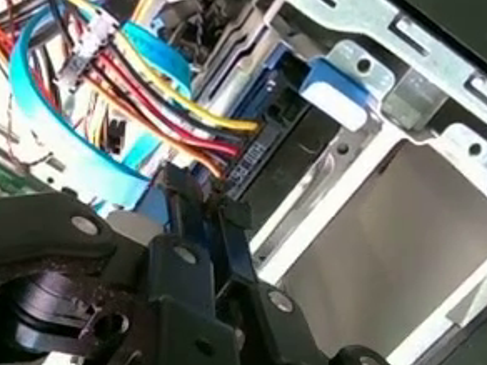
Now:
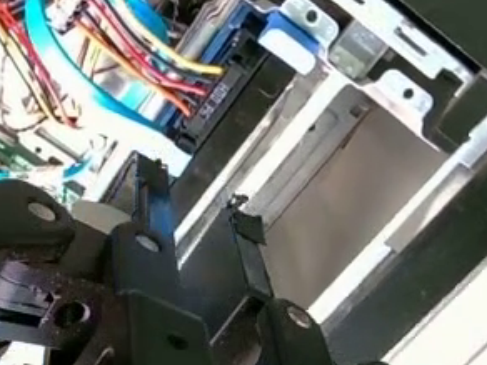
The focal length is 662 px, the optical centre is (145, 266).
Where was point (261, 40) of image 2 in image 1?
[302, 92]
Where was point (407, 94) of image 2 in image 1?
[473, 149]
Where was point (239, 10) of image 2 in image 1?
[273, 50]
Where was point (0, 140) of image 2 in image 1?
[10, 172]
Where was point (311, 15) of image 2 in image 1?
[362, 64]
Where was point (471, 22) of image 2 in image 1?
out of view
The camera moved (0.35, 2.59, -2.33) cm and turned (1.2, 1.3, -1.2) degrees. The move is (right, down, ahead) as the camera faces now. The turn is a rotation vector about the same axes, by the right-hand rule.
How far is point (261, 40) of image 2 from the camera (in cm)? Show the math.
In image 1: (302, 92)
Lens distortion: small
Without the rotation = (302, 92) rotated by (-1.2, -1.3, 1.2) degrees = (289, 111)
Disparity in y = 111 - 40 = 71 px
Pixels from centre = 111 - 266 = -155 px
Depth = (focal length * move down - pixels from centre * move ahead) / disparity = (662 * 2.59 - (-155) * (-2.33)) / 71 = (1714.58 - 361.15) / 71 = 1353.43 / 71 = 19.1 cm
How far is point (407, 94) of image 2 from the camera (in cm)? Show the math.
In image 1: (473, 149)
Lens distortion: small
Without the rotation = (473, 149) rotated by (-1.2, -1.3, 1.2) degrees = (456, 171)
Disparity in y = 171 - 94 = 77 px
Pixels from centre = 171 - 266 = -95 px
Depth = (focal length * move down - pixels from centre * move ahead) / disparity = (662 * 2.59 - (-95) * (-2.33)) / 77 = (1714.58 - 221.35) / 77 = 1493.23 / 77 = 19.4 cm
